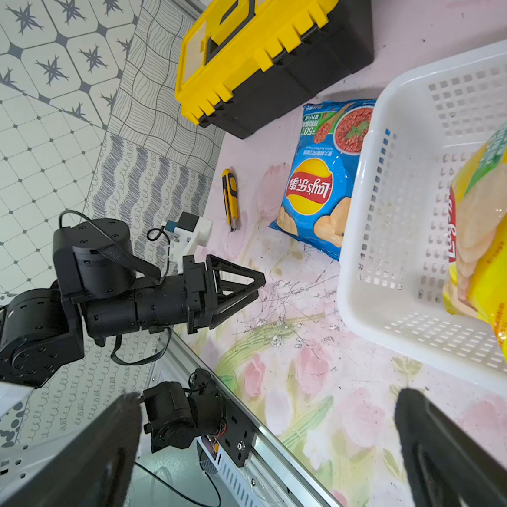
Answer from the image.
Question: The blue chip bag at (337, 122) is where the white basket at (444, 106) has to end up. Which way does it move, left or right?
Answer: left

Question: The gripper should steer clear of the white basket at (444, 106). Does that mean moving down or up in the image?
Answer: down

